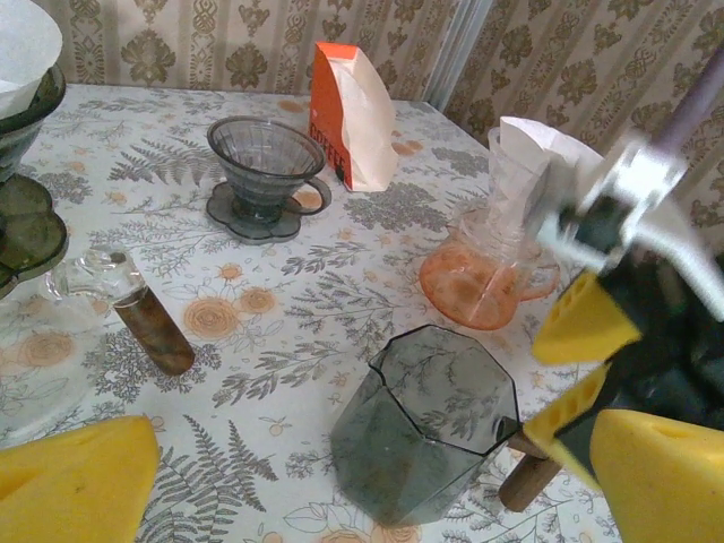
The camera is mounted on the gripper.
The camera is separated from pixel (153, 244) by 38cm.
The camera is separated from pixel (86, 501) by 7cm.
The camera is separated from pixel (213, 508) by 25cm.
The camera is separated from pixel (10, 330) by 28cm.
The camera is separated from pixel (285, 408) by 31cm.
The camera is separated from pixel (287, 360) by 34cm.
